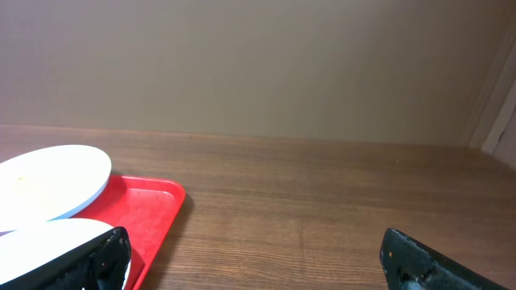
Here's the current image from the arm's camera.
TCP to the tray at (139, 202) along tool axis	9.6in.
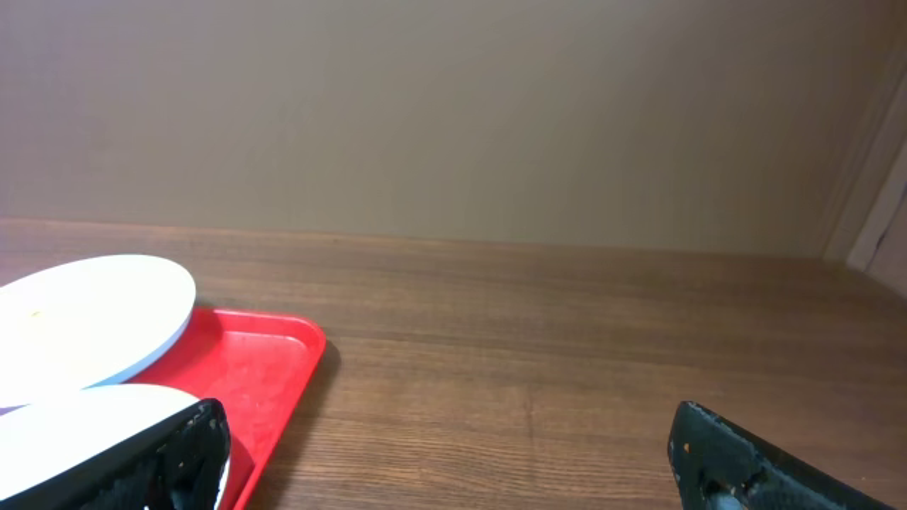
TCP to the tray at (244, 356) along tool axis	9.6in.
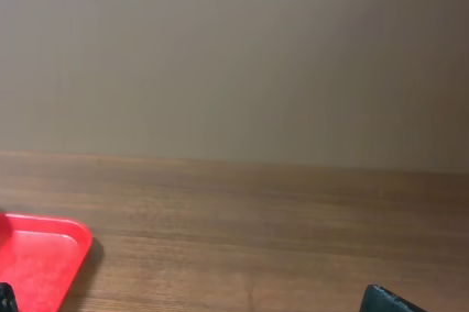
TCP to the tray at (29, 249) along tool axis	9.6in.
